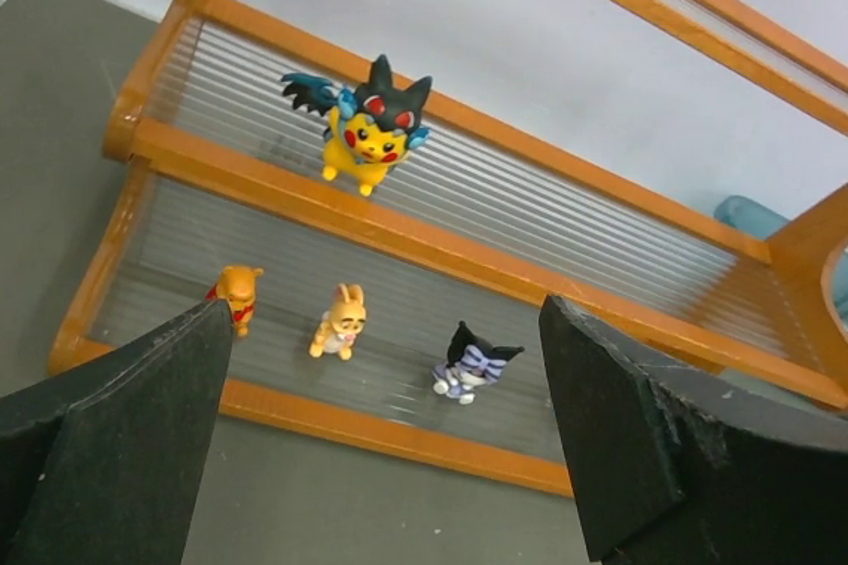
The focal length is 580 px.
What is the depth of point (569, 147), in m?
0.709
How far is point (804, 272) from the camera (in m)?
0.441
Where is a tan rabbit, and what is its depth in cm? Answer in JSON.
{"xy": [344, 321], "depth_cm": 37.0}
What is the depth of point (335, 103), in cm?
28.5
